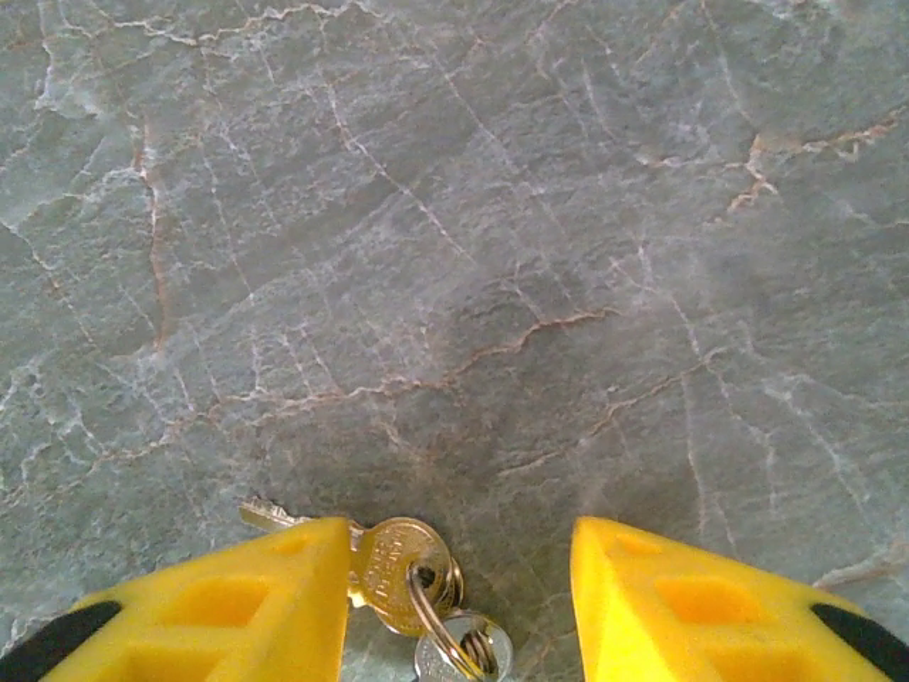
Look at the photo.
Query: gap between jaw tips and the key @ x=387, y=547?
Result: About 1.4 centimeters
